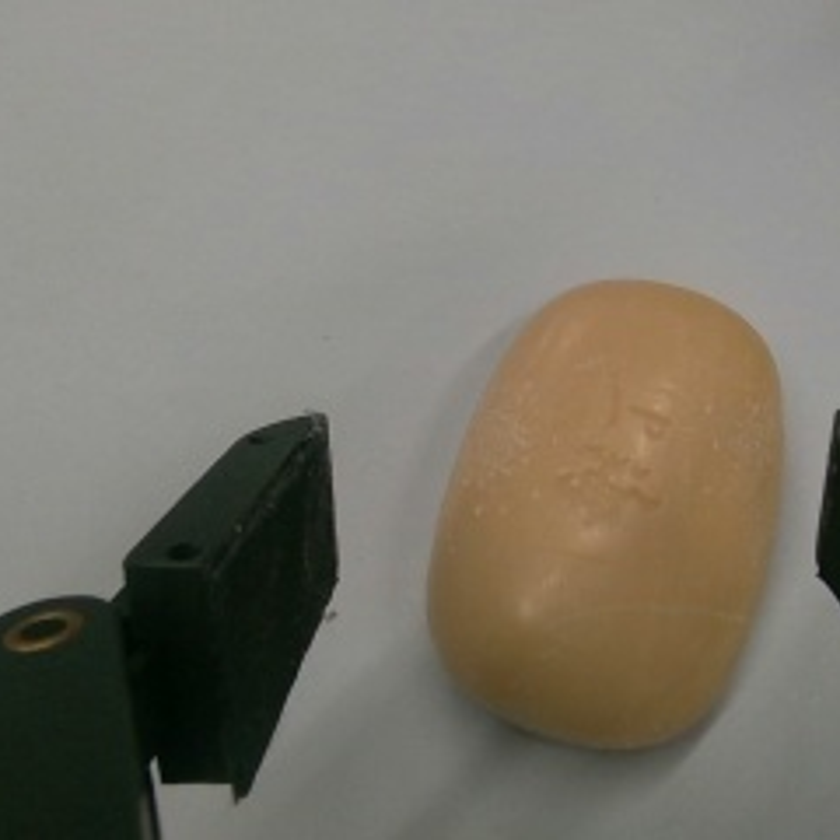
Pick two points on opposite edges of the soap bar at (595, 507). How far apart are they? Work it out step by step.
Real size ≈ 5.7 cm
Endpoints: (454, 472), (770, 551)
Size in the image = √((770 - 454)² + (551 - 472)²) = 326 px
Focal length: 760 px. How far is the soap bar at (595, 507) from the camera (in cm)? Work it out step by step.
Distance = focal length × real size / size in the image = 760 × 5.7 / 326 = 13.3 cm
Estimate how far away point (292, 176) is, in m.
0.207
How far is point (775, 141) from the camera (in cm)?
20.7
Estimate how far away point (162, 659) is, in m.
0.069
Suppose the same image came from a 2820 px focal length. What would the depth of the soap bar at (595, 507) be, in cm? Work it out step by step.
Distance = focal length × real size / size in the image = 2820 × 5.7 / 326 = 49.3 cm
